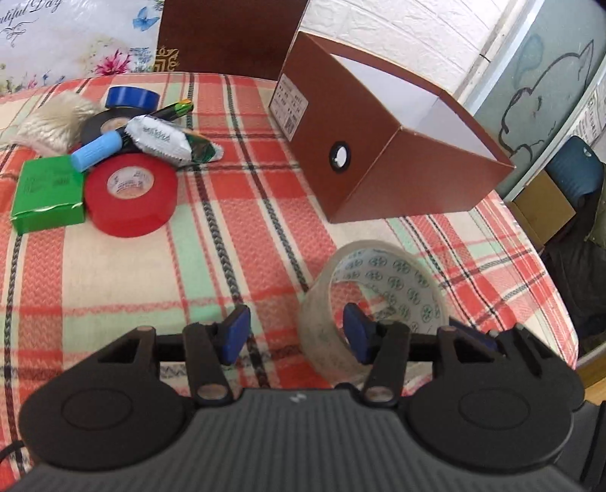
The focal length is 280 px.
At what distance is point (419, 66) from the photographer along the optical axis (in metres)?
0.483

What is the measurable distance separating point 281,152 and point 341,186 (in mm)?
89

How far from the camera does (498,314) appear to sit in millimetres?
245

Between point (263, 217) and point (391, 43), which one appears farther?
point (391, 43)

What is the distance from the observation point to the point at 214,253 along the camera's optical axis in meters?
0.182

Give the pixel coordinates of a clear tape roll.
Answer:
(373,303)

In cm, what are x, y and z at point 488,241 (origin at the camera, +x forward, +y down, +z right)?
(33.7, -0.6, 27.5)

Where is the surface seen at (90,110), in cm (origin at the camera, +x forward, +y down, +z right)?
(19.5, -13.0, -19.7)

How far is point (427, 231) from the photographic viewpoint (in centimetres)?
28.9

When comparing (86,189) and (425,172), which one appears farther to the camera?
(425,172)

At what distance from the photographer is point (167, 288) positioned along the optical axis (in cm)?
15.4

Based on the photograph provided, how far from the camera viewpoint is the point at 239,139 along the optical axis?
0.268 metres

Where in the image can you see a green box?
(47, 195)

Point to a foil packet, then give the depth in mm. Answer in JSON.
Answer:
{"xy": [167, 142], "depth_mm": 176}

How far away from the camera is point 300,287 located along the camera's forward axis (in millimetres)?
188

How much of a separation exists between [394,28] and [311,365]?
566mm

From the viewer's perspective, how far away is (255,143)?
10.63 inches

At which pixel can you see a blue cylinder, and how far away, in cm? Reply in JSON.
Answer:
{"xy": [97, 150], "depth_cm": 16.1}

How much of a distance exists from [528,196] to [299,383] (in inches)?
64.04

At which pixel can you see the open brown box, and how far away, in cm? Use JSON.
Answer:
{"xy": [383, 144], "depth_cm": 17.4}

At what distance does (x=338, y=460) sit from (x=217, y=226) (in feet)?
0.577

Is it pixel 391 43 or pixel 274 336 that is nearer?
pixel 274 336
